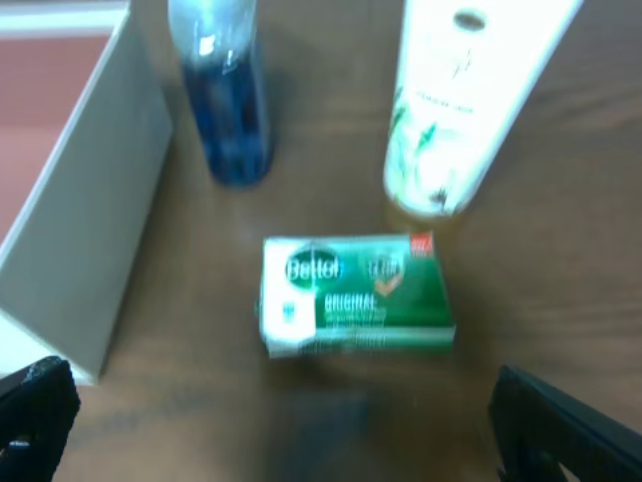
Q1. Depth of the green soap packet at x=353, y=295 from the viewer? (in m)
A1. 0.198 meters

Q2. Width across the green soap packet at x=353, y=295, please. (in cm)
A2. 5.3 centimeters

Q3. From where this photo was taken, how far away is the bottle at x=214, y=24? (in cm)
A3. 20.3 centimeters

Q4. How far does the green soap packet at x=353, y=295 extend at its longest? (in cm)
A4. 8.3 centimeters

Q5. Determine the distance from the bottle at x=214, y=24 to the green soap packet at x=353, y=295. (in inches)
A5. 5.6 inches

